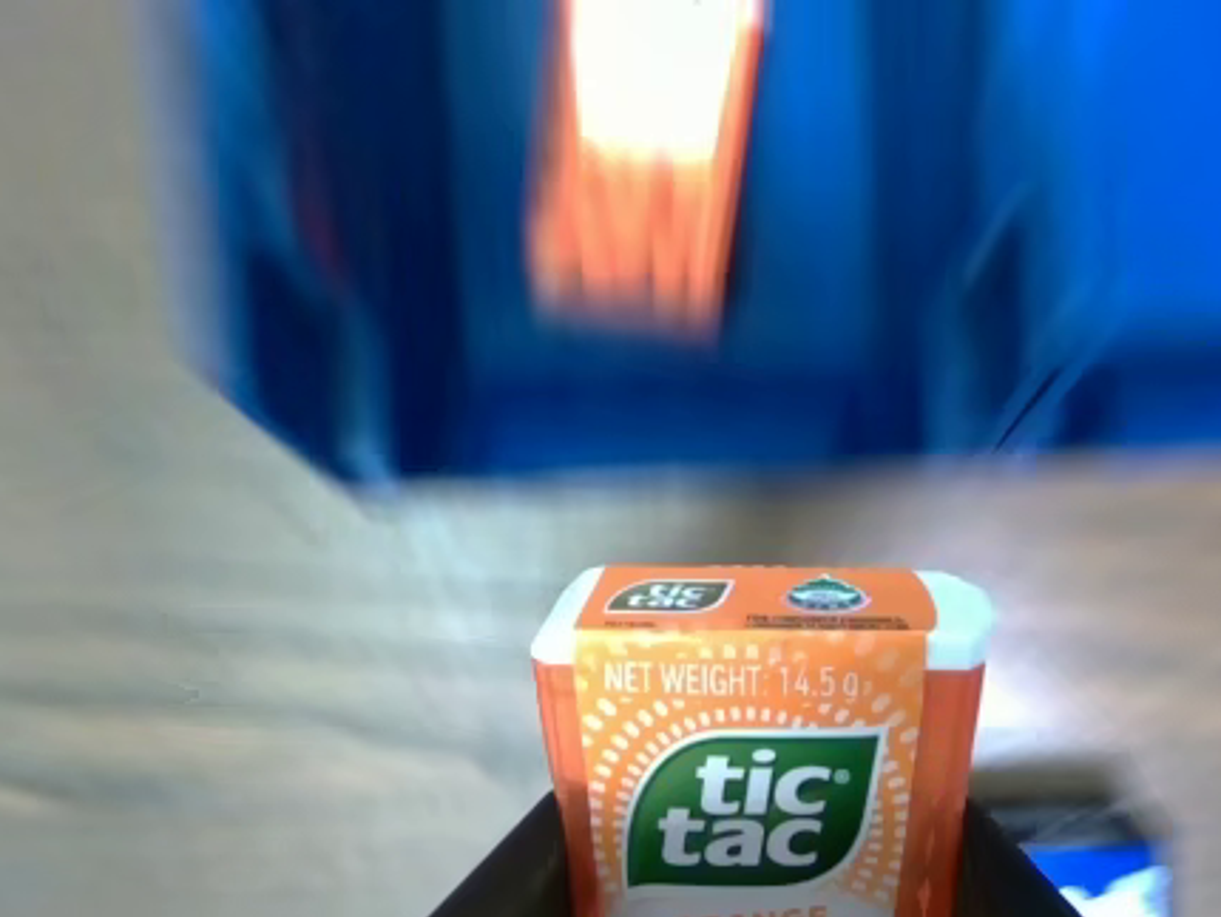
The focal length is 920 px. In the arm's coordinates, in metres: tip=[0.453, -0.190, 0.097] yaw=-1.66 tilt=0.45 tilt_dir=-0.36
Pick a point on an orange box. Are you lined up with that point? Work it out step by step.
Orange box: pixel (759, 691)
Where the gripper would land: (746, 853)
Error right in the image: about -0.001 m
Error up in the image: about 0.023 m
Image right, in the arm's axes = (cos(yaw), sin(yaw)) = (cos(-1.66), sin(-1.66)) = (-0.089, -0.996)
Image up, in the arm's axes = (-sin(yaw), cos(yaw)) = (0.996, -0.089)
Move = error right * image right + error up * image up = -0.001 * (-0.089, -0.996) + 0.023 * (0.996, -0.089) = (0.023, -0.001) m
Target = tip + move = (0.453, -0.190) + (0.023, -0.001) = (0.476, -0.191) m
Distance to move = sqrt(0.023^2 + (-0.001)^2) = 0.023 m
Lined up (within 0.02 m)? 0.023 >= 0.02, so no
